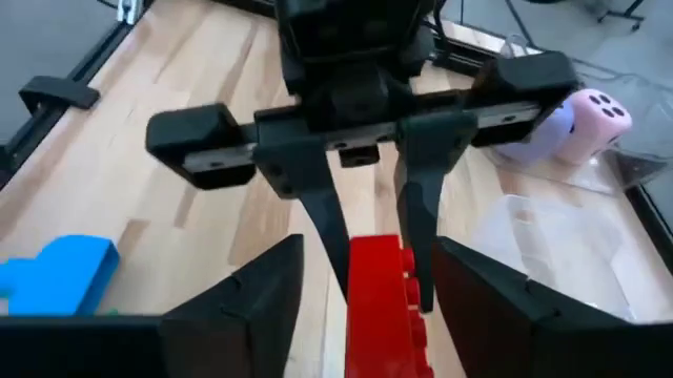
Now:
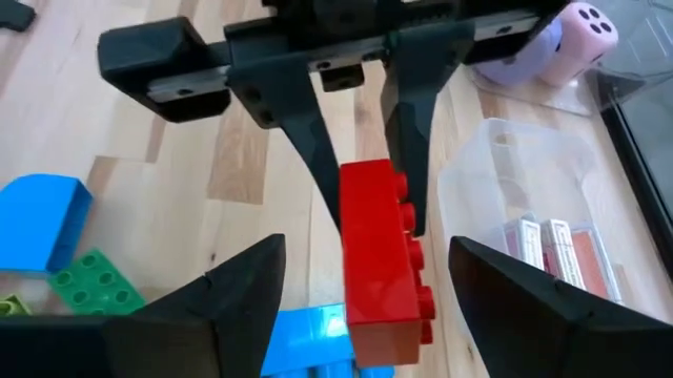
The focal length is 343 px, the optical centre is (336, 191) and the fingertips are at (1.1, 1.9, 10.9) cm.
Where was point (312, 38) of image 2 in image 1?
[330, 122]
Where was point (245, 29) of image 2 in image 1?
[272, 115]
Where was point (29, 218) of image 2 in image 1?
[60, 276]
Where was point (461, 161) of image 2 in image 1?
[481, 235]
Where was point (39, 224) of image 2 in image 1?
[68, 281]
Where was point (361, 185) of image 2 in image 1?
[369, 258]
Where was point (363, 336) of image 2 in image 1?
out of view
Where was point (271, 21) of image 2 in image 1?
[295, 109]
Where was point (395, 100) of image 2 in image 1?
[404, 179]
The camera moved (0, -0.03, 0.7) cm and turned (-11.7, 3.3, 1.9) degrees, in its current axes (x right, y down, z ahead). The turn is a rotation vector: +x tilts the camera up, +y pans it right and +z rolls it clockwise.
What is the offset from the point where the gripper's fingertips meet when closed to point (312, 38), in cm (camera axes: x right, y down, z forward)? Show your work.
Match in image 1: (330, 122)
Lens distortion: small
Corrected for the turn = (330, 122) rotated by (11.7, -3.3, -1.9) degrees = (305, 45)
Disparity in x = 305 − 312 = -7 px, too small to triangulate
Depth ≈ 13.7 cm
Right of the camera = (x − centre x) × depth ÷ focal length = (312 − 336) × 13.7 ÷ 343 = -1.0 cm
Down from the camera = (y − centre y) × depth ÷ focal length = (38 − 191) × 13.7 ÷ 343 = -6.1 cm
From the fingertips = (right, down, depth) − fingertips = (-1.0, -6.1, 13.7) − (1.1, 1.9, 10.9) = (-2.1, -8.0, 2.8) cm
Is that point where the fingertips would close? no
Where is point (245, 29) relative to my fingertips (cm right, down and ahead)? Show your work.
Match in image 1: (272, 115)
Lens distortion: small
Corrected for the turn = (272, 115) rotated by (11.7, -3.3, -1.9) degrees = (242, 38)
Disparity in y = 38 − 29 = 9 px, too small to triangulate
Depth ≈ 12.8 cm
Right of the camera = (x − centre x) × depth ÷ focal length = (245 − 336) × 12.8 ÷ 343 = -3.4 cm
Down from the camera = (y − centre y) × depth ÷ focal length = (29 − 191) × 12.8 ÷ 343 = -6.0 cm
From the fingertips = (right, down, depth) − fingertips = (-3.4, -6.0, 12.8) − (1.1, 1.9, 10.9) = (-4.5, -7.9, 1.9) cm
Is that point where the fingertips would close? no
